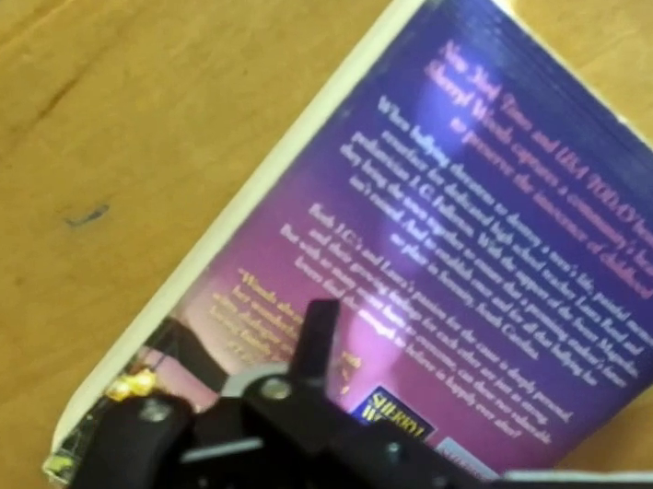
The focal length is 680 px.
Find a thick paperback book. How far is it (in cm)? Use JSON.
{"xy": [479, 223], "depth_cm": 15.3}
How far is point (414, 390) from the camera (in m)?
0.170
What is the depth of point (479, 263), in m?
0.156
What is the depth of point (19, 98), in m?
0.187
